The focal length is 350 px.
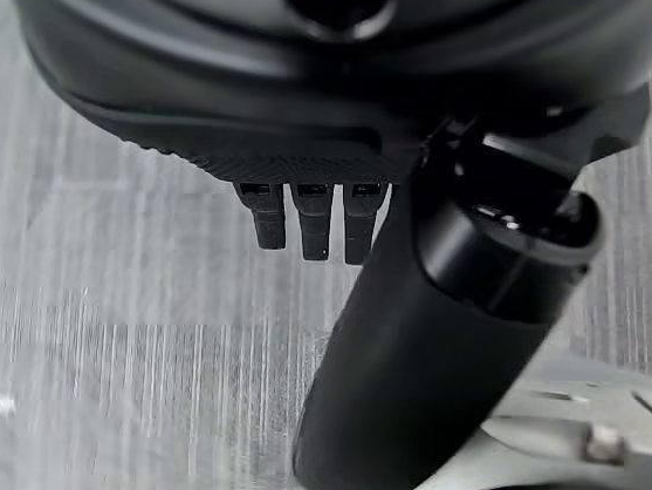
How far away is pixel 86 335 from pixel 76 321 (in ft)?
0.090

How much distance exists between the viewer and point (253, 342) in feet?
1.883

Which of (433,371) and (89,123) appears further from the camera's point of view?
(89,123)

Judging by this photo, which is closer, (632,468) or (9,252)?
(632,468)

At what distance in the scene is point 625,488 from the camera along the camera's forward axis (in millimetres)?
86

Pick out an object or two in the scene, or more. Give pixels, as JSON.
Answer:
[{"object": "grey wood-grain floor", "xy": [89, 335]}]

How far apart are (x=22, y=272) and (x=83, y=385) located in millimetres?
209

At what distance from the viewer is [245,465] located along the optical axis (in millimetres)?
558

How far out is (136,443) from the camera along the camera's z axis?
0.568 meters

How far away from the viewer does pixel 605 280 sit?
58.1cm

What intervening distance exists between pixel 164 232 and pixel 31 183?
9.28 inches

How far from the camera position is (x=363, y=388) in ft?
0.285

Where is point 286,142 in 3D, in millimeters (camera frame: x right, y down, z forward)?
(-7, -19, 65)

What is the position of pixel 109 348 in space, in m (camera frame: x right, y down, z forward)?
(-0.344, 0.165, 0.581)

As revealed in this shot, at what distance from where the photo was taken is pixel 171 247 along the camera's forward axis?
1.947 ft

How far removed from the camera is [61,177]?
60.6 centimetres

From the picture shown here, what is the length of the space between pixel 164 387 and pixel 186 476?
0.461 feet
